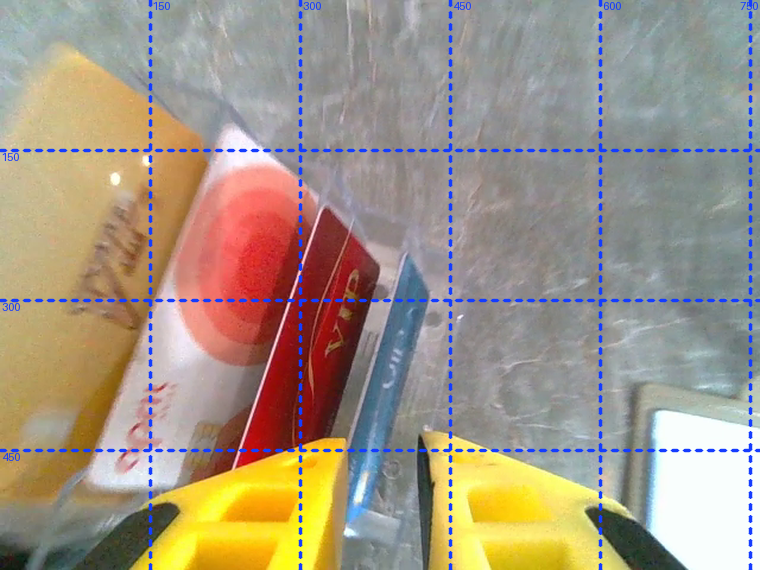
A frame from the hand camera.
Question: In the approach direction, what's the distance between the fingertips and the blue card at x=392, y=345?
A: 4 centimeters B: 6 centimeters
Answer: B

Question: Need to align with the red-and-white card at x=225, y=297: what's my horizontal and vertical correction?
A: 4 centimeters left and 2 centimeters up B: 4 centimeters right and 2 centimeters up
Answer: A

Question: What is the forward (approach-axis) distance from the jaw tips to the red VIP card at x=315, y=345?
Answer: 5 centimeters

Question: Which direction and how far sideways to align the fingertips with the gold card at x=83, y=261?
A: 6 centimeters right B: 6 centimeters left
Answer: B

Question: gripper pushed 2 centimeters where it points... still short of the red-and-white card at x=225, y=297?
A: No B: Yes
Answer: B

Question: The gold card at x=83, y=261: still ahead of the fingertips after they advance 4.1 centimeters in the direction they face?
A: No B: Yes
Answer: A

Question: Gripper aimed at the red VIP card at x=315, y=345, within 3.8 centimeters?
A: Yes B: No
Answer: A

